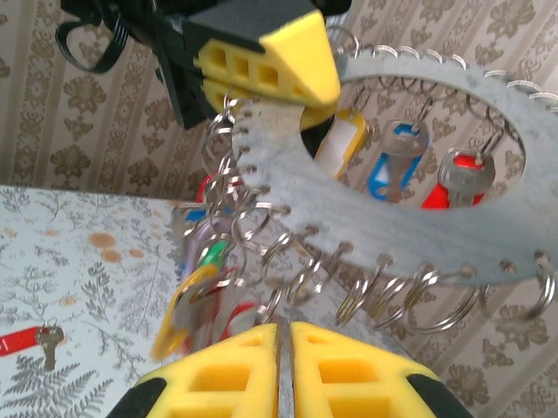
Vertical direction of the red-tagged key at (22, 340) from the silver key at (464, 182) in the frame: down
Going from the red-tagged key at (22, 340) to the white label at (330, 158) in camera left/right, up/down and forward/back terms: 289 mm right, 161 mm up and 148 mm back.
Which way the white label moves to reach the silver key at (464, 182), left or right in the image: right.
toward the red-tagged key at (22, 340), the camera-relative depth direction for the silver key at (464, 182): farther
